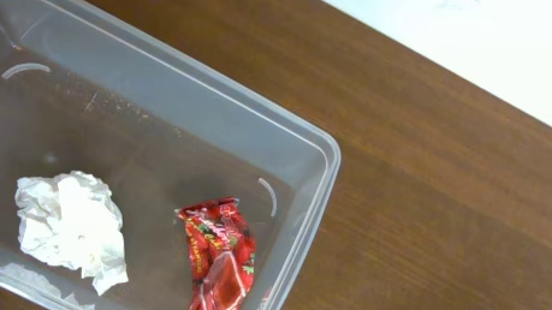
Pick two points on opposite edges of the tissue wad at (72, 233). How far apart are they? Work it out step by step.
True size ≈ 8.1 cm
Endpoints: (19, 239), (120, 229)
Size in pixels = √((120 − 19)² + (239 − 229)²) = 101 px
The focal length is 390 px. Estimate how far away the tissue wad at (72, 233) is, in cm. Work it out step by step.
Distance = focal length × true size / size in pixels = 390 × 8.1 / 101 = 31.3 cm
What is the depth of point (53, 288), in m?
0.30
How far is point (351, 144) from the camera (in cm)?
40.5
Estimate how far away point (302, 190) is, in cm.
35.1
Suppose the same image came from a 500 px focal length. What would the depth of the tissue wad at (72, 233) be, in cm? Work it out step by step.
Distance = focal length × true size / size in pixels = 500 × 8.1 / 101 = 40.1 cm
